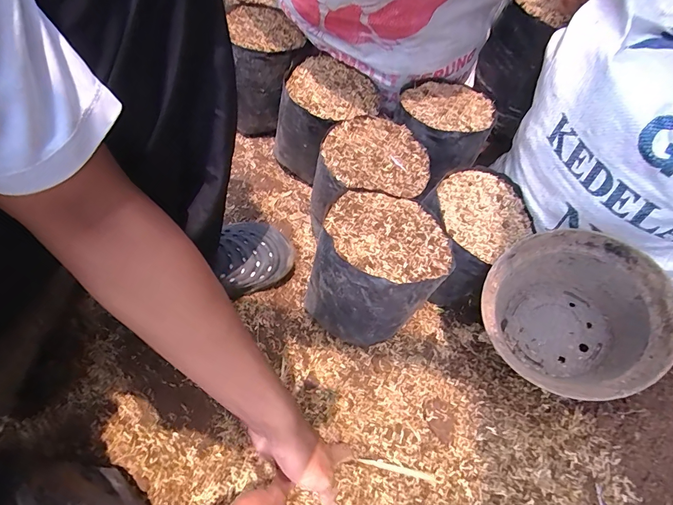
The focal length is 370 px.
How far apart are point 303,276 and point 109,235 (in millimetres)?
350

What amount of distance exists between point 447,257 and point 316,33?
0.421 metres

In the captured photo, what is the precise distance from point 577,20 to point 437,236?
1.211 feet

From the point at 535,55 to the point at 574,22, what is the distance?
0.090 metres

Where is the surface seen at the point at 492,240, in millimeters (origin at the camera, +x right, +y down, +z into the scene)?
(207, -16, 495)

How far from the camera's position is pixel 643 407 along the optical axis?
1.471 ft

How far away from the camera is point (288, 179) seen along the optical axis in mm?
701

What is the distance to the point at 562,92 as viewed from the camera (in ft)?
1.589

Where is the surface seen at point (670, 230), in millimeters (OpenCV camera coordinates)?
(380, -25, 425)

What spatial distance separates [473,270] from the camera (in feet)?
1.607

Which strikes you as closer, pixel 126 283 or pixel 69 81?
pixel 69 81

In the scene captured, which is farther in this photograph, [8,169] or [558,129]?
[558,129]

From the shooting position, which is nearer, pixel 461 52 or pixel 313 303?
pixel 313 303

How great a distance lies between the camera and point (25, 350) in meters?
0.464

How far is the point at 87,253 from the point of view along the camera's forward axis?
0.274 meters

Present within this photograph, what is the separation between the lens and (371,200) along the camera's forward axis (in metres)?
0.484

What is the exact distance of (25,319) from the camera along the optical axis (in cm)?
47.3

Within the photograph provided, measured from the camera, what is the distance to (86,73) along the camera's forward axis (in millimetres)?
228

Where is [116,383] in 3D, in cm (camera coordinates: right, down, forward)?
(-29.7, 17.8, 50.6)

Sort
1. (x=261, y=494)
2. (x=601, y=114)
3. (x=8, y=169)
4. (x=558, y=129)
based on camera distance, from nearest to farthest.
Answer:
(x=8, y=169) → (x=261, y=494) → (x=601, y=114) → (x=558, y=129)

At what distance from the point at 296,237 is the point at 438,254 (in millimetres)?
267

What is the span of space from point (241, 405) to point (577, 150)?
48.9cm

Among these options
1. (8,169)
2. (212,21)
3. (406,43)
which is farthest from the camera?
(406,43)
